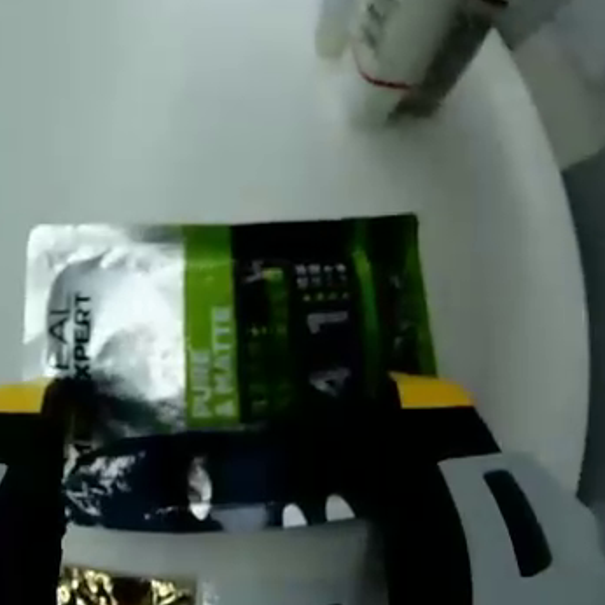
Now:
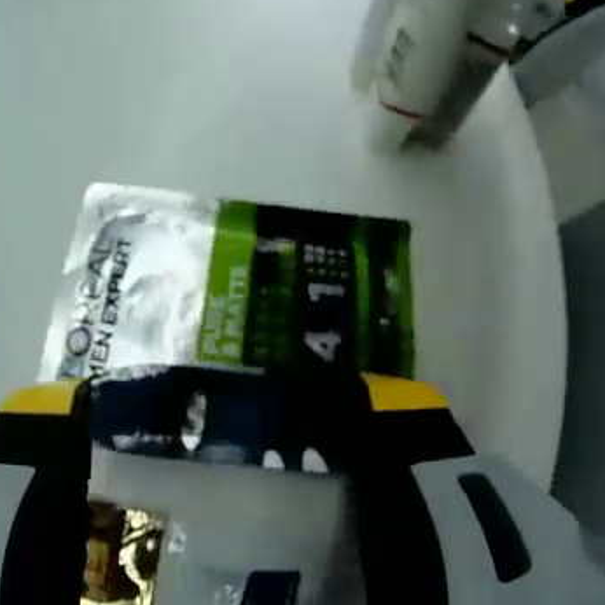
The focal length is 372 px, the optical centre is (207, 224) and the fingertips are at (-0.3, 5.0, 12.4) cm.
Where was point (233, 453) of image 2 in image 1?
[250, 516]
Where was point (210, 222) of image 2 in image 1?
[178, 254]
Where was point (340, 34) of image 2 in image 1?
out of view
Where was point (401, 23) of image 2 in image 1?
out of view
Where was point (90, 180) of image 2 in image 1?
[32, 224]
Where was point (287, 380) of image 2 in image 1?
[292, 425]
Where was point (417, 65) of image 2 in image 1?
[402, 27]
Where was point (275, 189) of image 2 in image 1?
[247, 197]
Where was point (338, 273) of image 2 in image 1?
[339, 295]
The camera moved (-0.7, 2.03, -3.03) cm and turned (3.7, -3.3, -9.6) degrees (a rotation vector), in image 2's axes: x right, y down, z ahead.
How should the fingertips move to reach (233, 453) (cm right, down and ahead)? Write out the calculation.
Same point in image 1: (250, 516)
Lens distortion: too large to triangulate
Depth ≈ 12.3 cm
Right of the camera ≈ 1.0 cm
Down from the camera ≈ 8.8 cm
From the fingertips = (right, down, depth) - fingertips = (1.0, 8.8, 12.3) - (-0.3, 5.0, 12.4) = (1.3, 3.8, -0.1) cm
Between the fingers? no
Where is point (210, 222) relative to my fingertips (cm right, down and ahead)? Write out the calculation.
Same point in image 1: (178, 254)
Lens distortion: small
With the camera's turn undone = (178, 254) rotated by (-3.7, 3.3, 9.6) degrees = (193, 275)
Disparity in y = 275 - 222 = 53 px
Pixels from centre = 275 - 224 = 51 px
Depth = (focal length × move down - pixels from centre × move ahead) / disparity = (372 × 2.03 - 51 × (-3.03)) / 53 = (755.16 - (-154.53)) / 53 = 909.69 / 53 = 17.2 cm
Right of the camera = (x - centre x) × depth / focal length = (210 - 207) × 17.2 / 372 = 0.1 cm
Down from the camera = (y - centre y) × depth / focal length = (222 - 224) × 17.2 / 372 = -0.1 cm
From the fingertips = (right, down, depth) - fingertips = (0.1, -0.1, 17.2) - (-0.3, 5.0, 12.4) = (0.4, -5.1, 4.8) cm
Between the fingers? no
